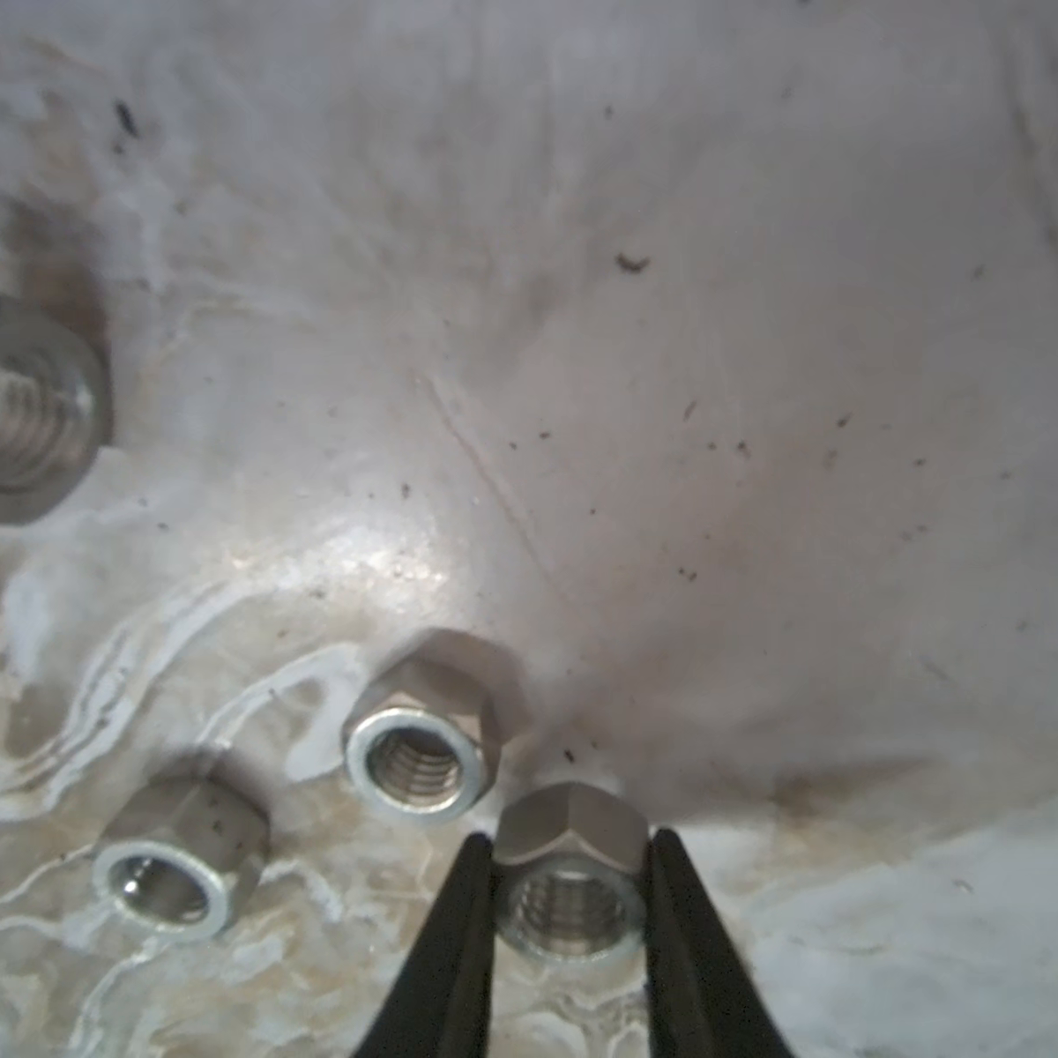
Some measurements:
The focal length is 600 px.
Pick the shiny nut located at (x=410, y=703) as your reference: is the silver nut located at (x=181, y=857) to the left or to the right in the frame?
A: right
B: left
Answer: B
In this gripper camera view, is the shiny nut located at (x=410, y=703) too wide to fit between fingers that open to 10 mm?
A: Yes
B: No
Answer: A
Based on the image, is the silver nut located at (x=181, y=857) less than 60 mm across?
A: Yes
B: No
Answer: A
